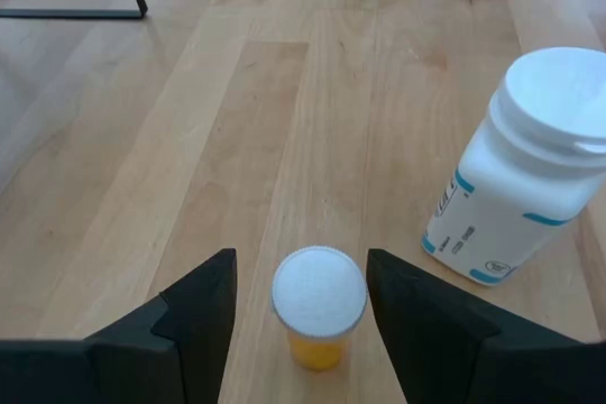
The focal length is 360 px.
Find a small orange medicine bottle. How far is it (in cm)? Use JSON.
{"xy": [318, 320], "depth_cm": 10.1}
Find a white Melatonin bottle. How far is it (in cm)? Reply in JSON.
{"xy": [521, 168], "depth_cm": 10.9}
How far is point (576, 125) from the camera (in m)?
0.097
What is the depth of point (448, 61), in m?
0.240
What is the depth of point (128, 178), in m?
0.210
